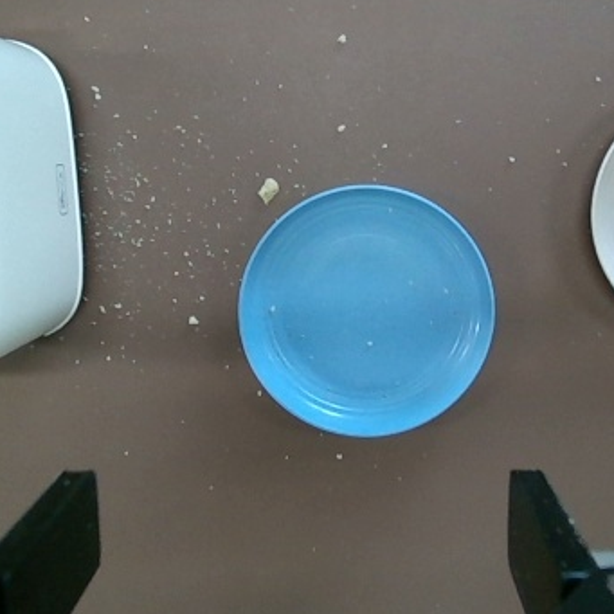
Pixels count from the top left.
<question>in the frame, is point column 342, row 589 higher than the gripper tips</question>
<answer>no</answer>
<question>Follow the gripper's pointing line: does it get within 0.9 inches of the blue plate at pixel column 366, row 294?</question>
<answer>no</answer>
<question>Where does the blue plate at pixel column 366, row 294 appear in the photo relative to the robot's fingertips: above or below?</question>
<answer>above</answer>
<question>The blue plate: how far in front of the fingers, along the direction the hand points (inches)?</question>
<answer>15.4 inches</answer>
